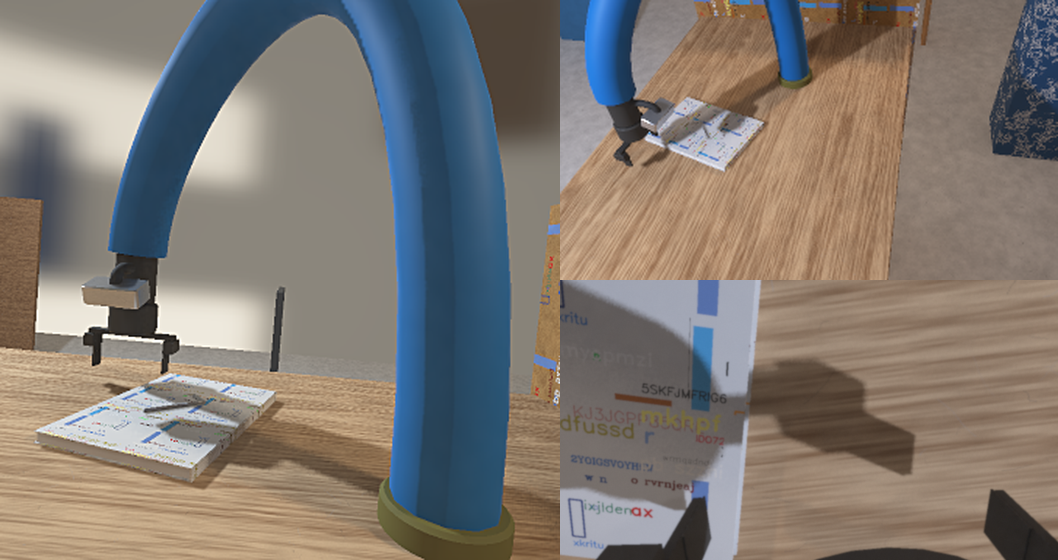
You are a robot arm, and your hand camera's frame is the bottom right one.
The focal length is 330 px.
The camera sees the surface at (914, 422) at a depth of 12.2 cm.
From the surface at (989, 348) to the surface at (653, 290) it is 10.8 cm.
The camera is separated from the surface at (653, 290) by 9.6 cm.
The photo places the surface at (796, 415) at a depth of 12.1 cm.
